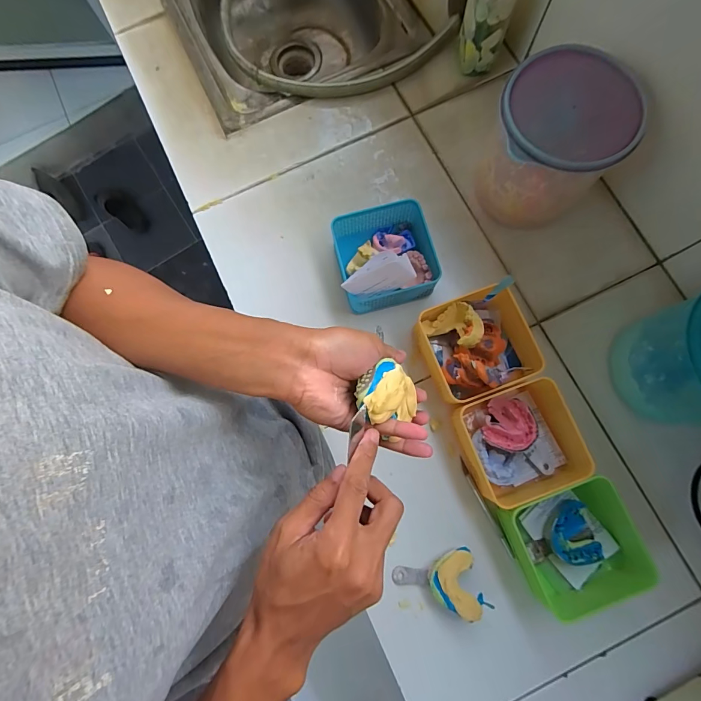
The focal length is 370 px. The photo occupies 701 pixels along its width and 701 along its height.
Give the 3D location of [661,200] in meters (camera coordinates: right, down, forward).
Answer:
(0.453, -0.218, 0.541)

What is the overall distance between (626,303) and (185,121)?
0.761 m

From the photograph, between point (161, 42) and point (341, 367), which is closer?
point (341, 367)

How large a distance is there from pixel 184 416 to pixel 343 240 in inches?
14.77

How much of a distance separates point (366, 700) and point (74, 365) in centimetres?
143.5

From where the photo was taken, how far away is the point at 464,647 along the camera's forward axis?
47.8 cm

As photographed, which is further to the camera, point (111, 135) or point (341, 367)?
point (111, 135)

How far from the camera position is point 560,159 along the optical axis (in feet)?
1.404

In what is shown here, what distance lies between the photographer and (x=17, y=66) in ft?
5.006

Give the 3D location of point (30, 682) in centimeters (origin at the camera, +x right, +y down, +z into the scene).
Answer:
(-11.9, 12.3, 13.8)

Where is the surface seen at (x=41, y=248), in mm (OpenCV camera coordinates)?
(-219, -73, 264)

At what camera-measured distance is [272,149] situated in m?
0.611

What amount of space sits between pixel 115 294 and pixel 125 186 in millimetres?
1564

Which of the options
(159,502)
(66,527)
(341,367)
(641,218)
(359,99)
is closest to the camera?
(66,527)

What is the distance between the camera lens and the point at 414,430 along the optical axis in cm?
28.0

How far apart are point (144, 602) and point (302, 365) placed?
0.159 metres

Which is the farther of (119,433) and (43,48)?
(43,48)

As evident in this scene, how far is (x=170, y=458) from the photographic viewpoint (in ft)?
0.786

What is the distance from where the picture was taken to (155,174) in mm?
1512

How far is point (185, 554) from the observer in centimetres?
22.9

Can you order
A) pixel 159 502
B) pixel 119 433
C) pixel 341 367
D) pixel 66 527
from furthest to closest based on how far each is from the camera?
pixel 341 367, pixel 159 502, pixel 119 433, pixel 66 527

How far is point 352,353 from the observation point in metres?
0.279

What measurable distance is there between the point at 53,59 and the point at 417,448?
2129 millimetres
